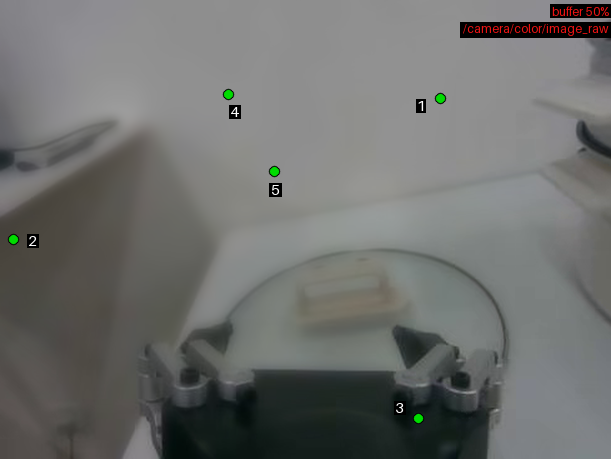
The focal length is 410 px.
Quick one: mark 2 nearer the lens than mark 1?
no
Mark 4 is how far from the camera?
578 mm
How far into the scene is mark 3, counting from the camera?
138 mm
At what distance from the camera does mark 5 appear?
628 mm
